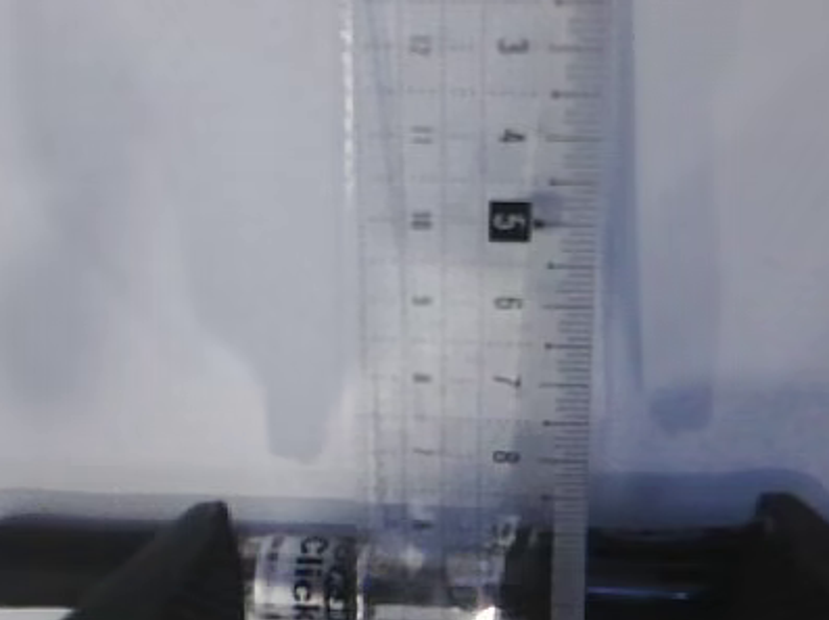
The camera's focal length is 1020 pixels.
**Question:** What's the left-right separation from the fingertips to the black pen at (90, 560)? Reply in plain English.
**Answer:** For the black pen at (90, 560): 5.4 centimeters left.

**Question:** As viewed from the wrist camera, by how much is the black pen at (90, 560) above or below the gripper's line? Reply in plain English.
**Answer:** Target offset 1.7 centimeters down.

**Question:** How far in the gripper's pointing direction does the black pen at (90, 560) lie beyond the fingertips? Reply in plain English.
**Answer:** 1.8 centimeters or so.

